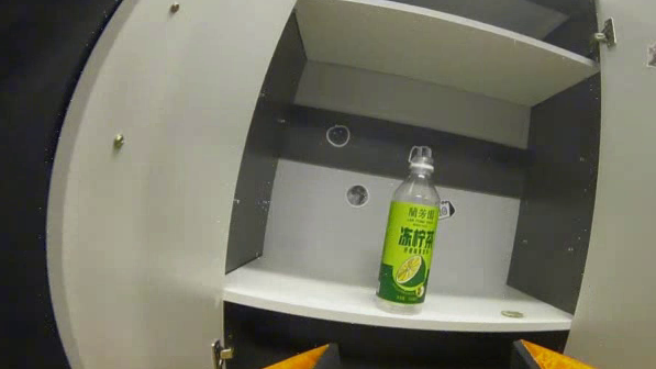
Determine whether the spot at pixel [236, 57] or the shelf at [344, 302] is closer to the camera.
spot at pixel [236, 57]
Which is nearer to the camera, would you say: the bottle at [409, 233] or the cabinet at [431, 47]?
bottle
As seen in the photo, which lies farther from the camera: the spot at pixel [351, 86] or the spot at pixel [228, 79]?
spot at pixel [351, 86]
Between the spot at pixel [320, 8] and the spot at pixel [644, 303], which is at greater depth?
spot at pixel [320, 8]
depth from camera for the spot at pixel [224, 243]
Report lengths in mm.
357
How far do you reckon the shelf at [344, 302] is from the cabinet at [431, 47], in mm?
433
